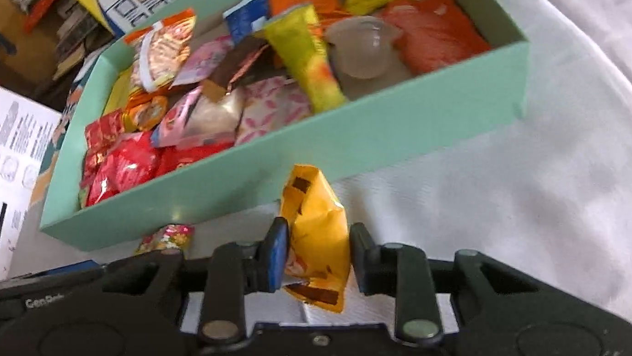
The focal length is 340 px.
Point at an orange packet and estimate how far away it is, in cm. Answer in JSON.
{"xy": [318, 239], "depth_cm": 12.6}
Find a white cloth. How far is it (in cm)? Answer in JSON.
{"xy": [558, 166], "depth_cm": 14.4}
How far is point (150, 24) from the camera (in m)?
0.335
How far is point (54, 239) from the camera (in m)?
0.305
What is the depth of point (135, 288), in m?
0.074
